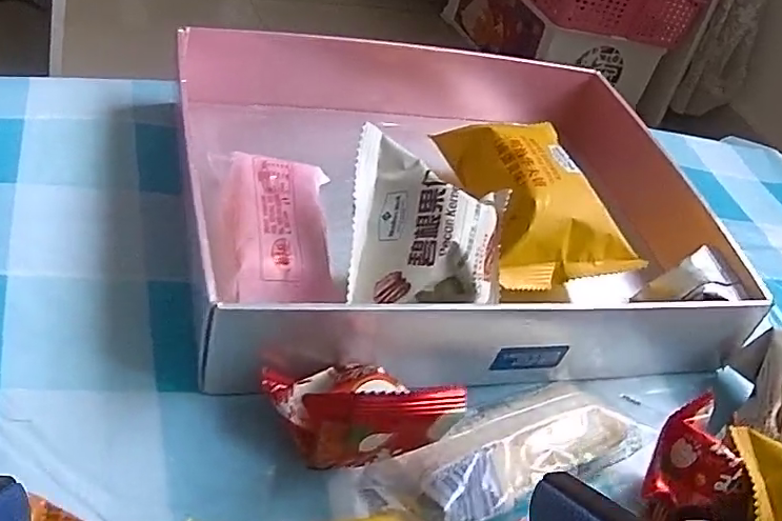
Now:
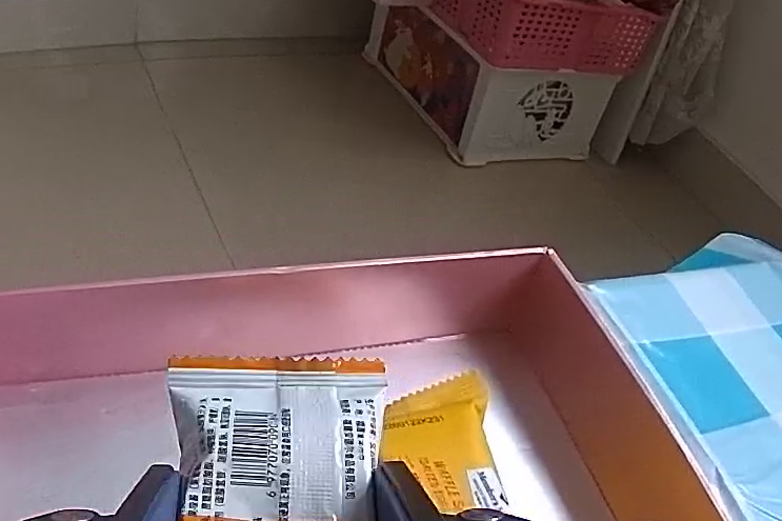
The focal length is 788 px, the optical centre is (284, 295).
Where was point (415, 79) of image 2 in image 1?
[487, 37]
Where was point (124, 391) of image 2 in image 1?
[318, 120]
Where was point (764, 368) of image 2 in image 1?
[751, 199]
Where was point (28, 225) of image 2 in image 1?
hidden
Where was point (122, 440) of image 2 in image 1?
[322, 139]
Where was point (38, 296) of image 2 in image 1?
[281, 38]
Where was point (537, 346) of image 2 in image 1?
[587, 135]
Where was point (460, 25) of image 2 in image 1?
out of view
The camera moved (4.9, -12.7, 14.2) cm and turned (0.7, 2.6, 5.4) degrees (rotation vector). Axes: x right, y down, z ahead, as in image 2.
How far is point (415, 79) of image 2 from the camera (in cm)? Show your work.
In image 1: (487, 37)
Lens distortion: too large to triangulate
Depth by eye: about 111.8 cm
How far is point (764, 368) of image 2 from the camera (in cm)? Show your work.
In image 1: (751, 199)
Lens distortion: too large to triangulate
Depth by eye: about 34.7 cm
